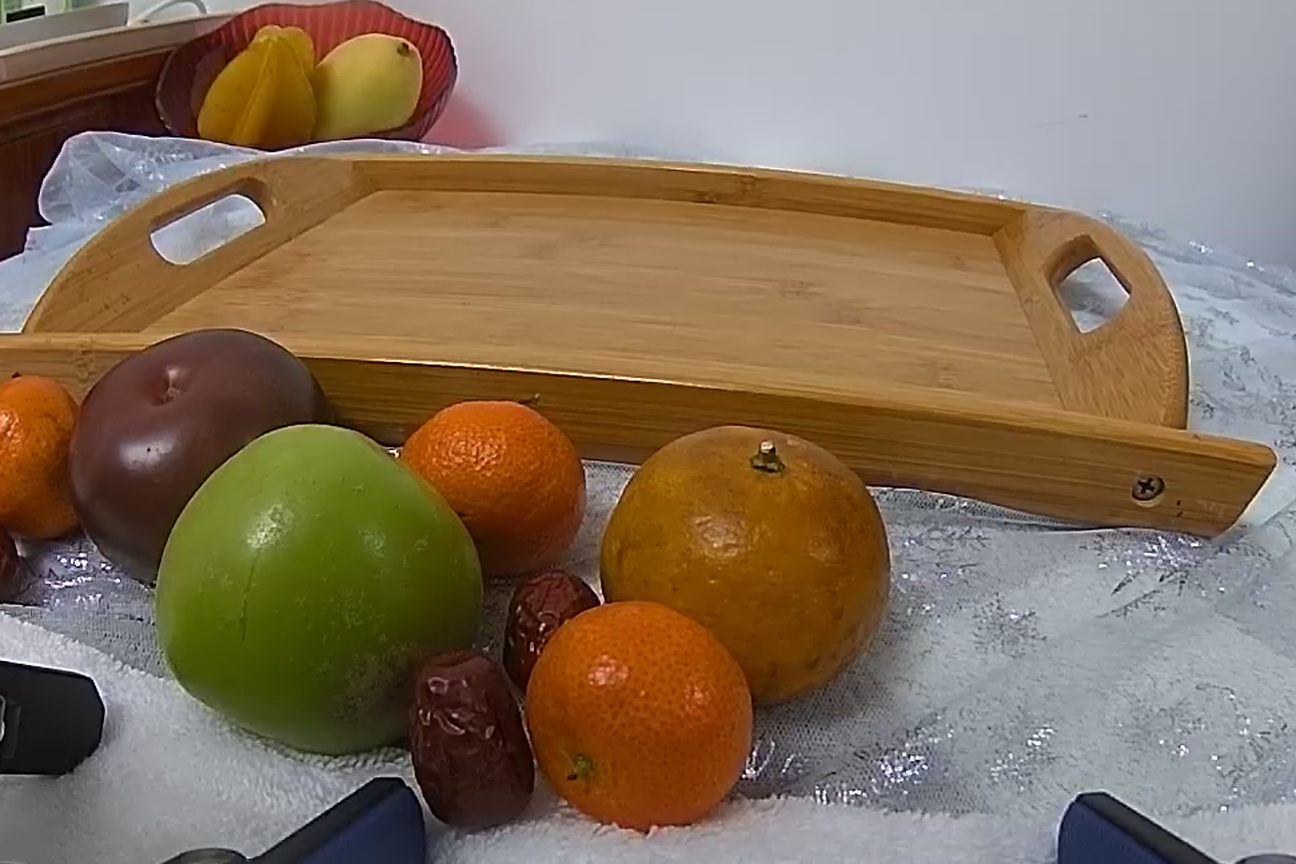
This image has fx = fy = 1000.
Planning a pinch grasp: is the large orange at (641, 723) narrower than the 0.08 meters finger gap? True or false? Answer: True.
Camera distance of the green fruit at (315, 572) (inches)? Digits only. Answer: 5.7
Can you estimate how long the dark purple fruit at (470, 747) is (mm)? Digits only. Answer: 27
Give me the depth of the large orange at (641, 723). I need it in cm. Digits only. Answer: 14.3
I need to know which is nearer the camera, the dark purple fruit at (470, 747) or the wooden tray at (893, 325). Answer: dark purple fruit
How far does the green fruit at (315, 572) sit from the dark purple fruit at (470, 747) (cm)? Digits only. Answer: 3.6
